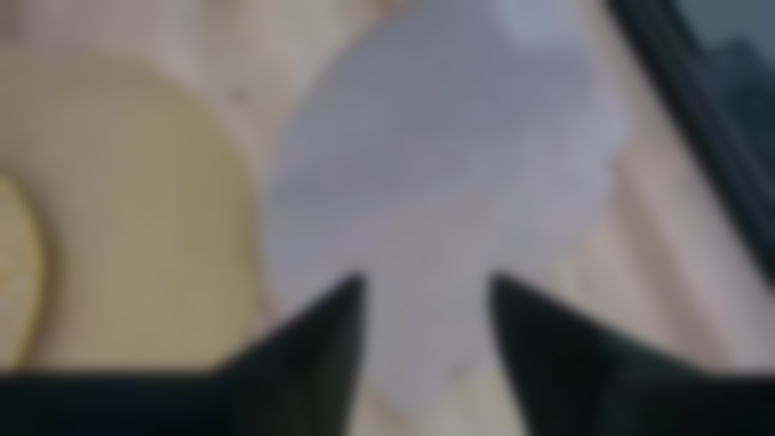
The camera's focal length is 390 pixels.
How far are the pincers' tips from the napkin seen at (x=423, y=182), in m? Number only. 0.186
